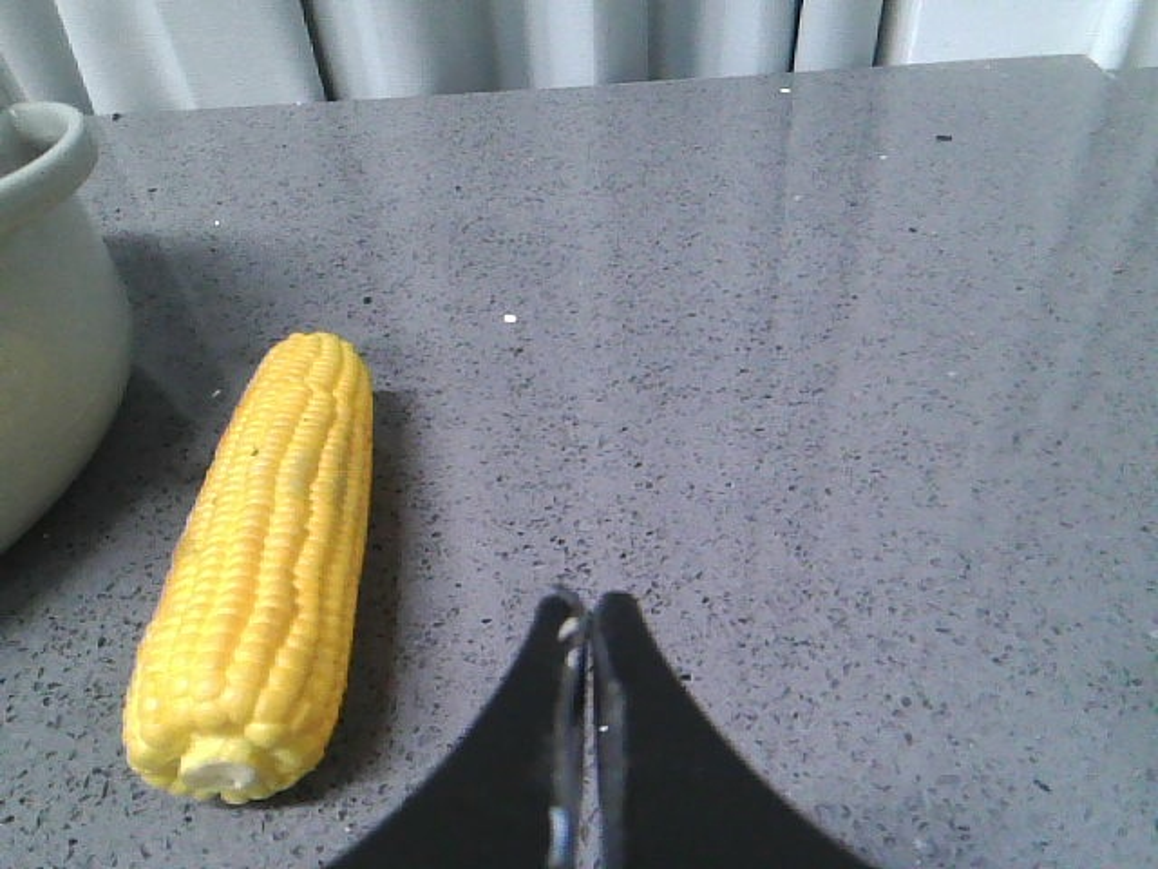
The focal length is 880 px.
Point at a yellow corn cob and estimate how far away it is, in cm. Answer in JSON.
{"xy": [239, 678], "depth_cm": 20.0}
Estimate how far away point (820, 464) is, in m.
0.305
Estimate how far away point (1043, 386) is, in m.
0.329
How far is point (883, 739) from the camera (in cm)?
22.9
